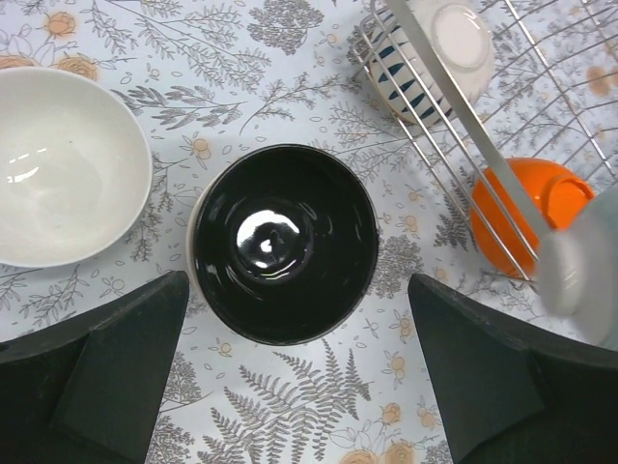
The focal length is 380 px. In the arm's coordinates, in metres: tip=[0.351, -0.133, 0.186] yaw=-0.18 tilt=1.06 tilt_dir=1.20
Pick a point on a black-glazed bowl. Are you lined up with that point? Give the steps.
Black-glazed bowl: pixel (282, 237)
Going straight down, the gripper lands at: (250, 285)
Error right in the picture ≈ 0.022 m
Error up in the picture ≈ 0.032 m
Picture right, in the arm's axes = (cos(yaw), sin(yaw)) = (cos(-0.18), sin(-0.18)) = (0.984, -0.179)
Picture up, in the arm's axes = (-sin(yaw), cos(yaw)) = (0.179, 0.984)
Move = error right × picture right + error up × picture up = 0.022 × (0.984, -0.179) + 0.032 × (0.179, 0.984) = (0.027, 0.028) m
Target = tip + move = (0.351, -0.133) + (0.027, 0.028) = (0.378, -0.105) m
Length of the move = √(0.027² + 0.028²) = 0.039 m
Lined up (within 0.02 m)? 0.039 ≥ 0.02, so no
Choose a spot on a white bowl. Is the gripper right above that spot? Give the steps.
White bowl: pixel (75, 161)
Going straight down, the gripper lands at: (250, 285)
Error right in the picture ≈ -0.117 m
Error up in the picture ≈ 0.084 m
Picture right, in the arm's axes = (cos(yaw), sin(yaw)) = (cos(-0.18), sin(-0.18)) = (0.984, -0.179)
Picture up, in the arm's axes = (-sin(yaw), cos(yaw)) = (0.179, 0.984)
Move = error right × picture right + error up × picture up = -0.117 × (0.984, -0.179) + 0.084 × (0.179, 0.984) = (-0.100, 0.104) m
Target = tip + move = (0.351, -0.133) + (-0.100, 0.104) = (0.251, -0.029) m
Length of the move = √((-0.100)² + 0.104²) = 0.144 m
Lined up (within 0.02 m)? 0.144 ≥ 0.02, so no
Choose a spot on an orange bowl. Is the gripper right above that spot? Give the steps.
Orange bowl: pixel (556, 190)
Going straight down, the gripper lands at: (250, 285)
Error right in the picture ≈ 0.253 m
Error up in the picture ≈ 0.081 m
Picture right, in the arm's axes = (cos(yaw), sin(yaw)) = (cos(-0.18), sin(-0.18)) = (0.984, -0.179)
Picture up, in the arm's axes = (-sin(yaw), cos(yaw)) = (0.179, 0.984)
Move = error right × picture right + error up × picture up = 0.253 × (0.984, -0.179) + 0.081 × (0.179, 0.984) = (0.263, 0.034) m
Target = tip + move = (0.351, -0.133) + (0.263, 0.034) = (0.614, -0.099) m
Length of the move = √(0.263² + 0.034²) = 0.265 m
Lined up (within 0.02 m)? 0.265 ≥ 0.02, so no
